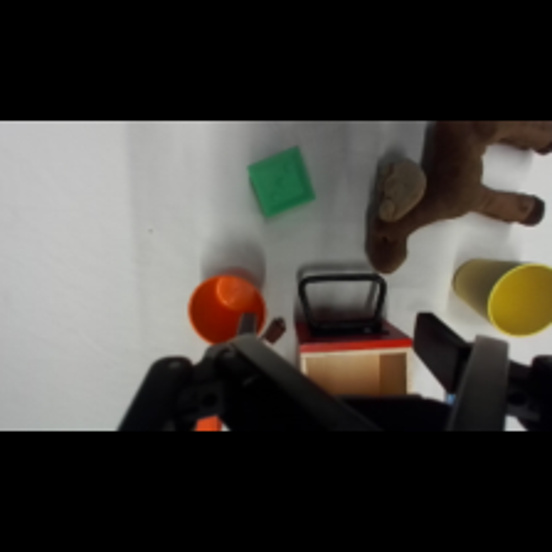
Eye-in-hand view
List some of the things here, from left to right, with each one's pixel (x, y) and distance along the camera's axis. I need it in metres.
orange plastic object: [218, 306], 0.380 m
small brown object: [277, 328], 0.390 m
green block: [282, 181], 0.309 m
brown stuffed animal: [452, 188], 0.310 m
yellow cup: [516, 299], 0.353 m

